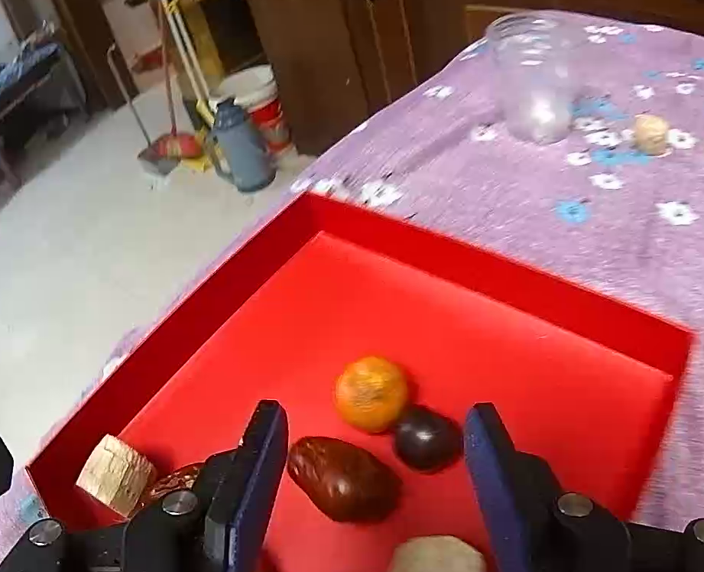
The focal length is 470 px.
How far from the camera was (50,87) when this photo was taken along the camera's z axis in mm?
2998

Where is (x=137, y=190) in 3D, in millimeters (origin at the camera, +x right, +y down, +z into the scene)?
(-1026, -458, 2050)

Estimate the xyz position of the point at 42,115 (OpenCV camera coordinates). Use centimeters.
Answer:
(-260.4, -142.4, 311.5)

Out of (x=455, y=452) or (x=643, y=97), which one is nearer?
(x=455, y=452)

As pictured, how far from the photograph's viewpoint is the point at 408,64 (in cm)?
138.8

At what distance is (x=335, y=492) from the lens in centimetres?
16.5

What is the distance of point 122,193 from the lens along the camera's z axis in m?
2.08

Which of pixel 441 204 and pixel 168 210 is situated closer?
pixel 441 204

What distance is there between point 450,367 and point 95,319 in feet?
5.26

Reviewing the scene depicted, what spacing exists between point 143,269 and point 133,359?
5.033 feet

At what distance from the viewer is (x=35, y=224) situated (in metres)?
2.17

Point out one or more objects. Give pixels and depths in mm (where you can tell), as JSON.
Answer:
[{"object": "pale wooden-looking chunk", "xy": [117, 475], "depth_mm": 179}, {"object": "dark plum", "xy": [426, 437], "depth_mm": 177}, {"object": "red tray", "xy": [457, 268], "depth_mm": 241}, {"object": "clear plastic cup", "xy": [533, 89]}]

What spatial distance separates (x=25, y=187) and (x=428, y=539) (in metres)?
3.44

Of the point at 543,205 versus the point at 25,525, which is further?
the point at 543,205

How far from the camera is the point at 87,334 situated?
4.761ft

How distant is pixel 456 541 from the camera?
145mm

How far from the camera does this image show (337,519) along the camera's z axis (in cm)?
16.9

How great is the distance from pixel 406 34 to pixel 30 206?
2.42 metres
